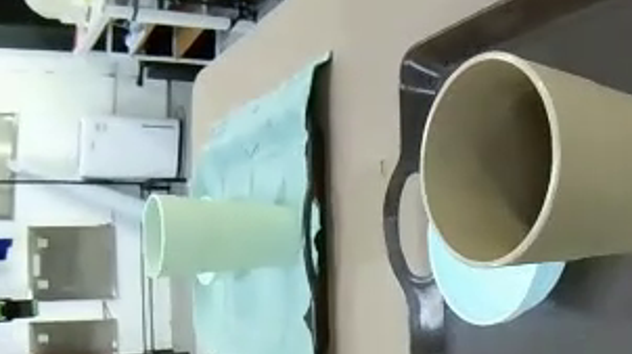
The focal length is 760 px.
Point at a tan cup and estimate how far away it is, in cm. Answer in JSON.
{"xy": [517, 197], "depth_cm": 35.8}
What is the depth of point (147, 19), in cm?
301.7
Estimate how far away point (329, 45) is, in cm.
77.2
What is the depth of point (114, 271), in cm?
427.5
